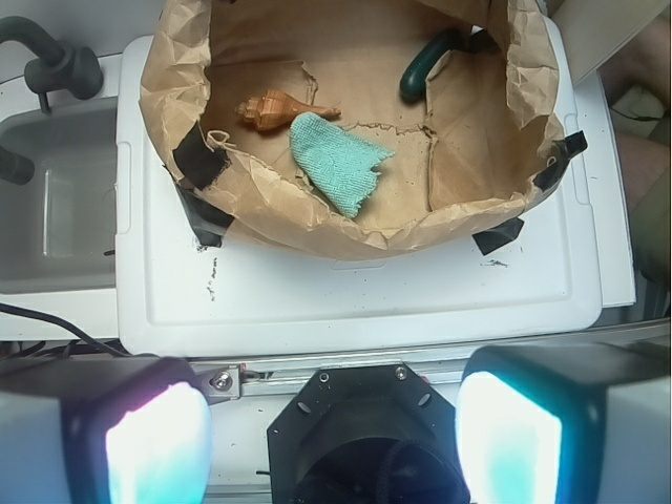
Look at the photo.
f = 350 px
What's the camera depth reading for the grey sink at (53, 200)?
approx. 39.0 centimetres
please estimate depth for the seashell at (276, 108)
approx. 27.7 centimetres
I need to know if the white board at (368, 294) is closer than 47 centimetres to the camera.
yes
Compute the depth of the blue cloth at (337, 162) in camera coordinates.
approx. 27.3 centimetres
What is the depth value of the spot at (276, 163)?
approx. 29.7 centimetres
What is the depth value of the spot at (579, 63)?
approx. 28.3 centimetres
